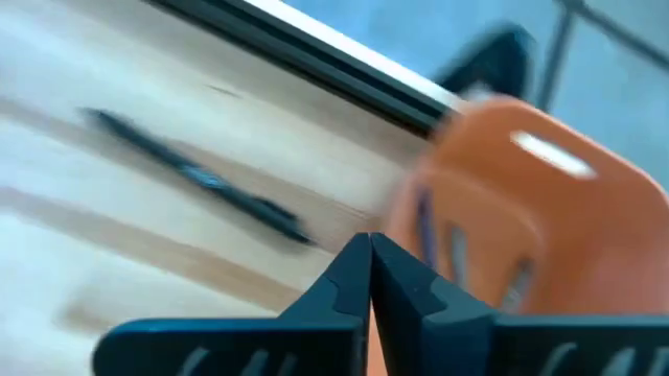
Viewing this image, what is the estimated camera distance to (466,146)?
22.9 centimetres

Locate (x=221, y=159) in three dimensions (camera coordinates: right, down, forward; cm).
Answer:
(-7.3, -1.8, 20.7)

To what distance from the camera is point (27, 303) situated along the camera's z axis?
172 mm

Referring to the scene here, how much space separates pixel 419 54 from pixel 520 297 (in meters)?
0.194

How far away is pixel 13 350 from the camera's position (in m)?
0.168

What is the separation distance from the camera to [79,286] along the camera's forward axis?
0.586ft

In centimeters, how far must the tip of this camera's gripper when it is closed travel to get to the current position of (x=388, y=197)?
12.5

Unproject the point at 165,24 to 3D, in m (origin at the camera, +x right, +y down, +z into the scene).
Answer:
(-0.110, -0.103, 0.210)

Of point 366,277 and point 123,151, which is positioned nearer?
point 366,277

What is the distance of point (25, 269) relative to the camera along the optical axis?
17.4 centimetres

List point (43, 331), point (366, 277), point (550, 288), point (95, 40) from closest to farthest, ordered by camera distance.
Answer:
point (366, 277) < point (43, 331) < point (95, 40) < point (550, 288)

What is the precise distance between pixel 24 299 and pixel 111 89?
0.397 ft

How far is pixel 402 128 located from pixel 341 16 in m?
0.094

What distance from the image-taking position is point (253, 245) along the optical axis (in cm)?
20.4

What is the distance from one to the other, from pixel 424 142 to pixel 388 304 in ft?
0.601

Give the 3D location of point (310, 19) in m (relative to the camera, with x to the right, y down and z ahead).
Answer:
(-0.021, -0.118, 0.235)

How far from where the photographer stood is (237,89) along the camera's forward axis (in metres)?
0.216

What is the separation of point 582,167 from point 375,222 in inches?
5.50

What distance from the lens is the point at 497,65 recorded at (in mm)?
232

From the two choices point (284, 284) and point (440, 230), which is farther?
point (440, 230)

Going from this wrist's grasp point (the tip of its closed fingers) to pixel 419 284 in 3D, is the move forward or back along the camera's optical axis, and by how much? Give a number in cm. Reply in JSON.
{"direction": "back", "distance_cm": 3.9}

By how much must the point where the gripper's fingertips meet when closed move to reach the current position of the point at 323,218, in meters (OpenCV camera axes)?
(-0.022, 0.001, 0.108)

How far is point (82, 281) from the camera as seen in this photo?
0.588ft

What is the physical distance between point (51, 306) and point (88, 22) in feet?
0.533

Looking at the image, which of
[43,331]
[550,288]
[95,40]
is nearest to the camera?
[43,331]

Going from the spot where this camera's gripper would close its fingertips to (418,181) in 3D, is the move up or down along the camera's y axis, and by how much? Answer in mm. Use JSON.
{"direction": "up", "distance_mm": 23}

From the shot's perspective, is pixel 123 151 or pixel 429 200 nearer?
pixel 123 151
